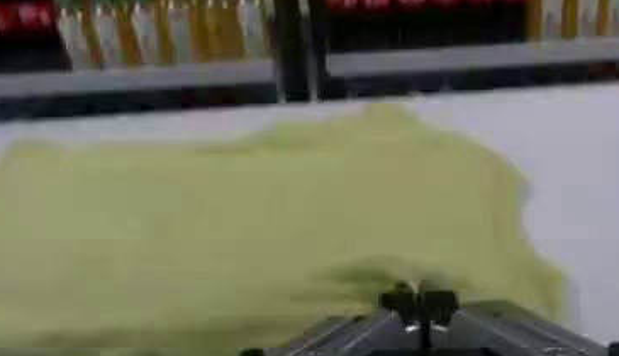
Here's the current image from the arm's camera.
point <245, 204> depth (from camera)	50.3 centimetres
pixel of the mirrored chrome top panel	Not in this picture
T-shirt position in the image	<195, 233>
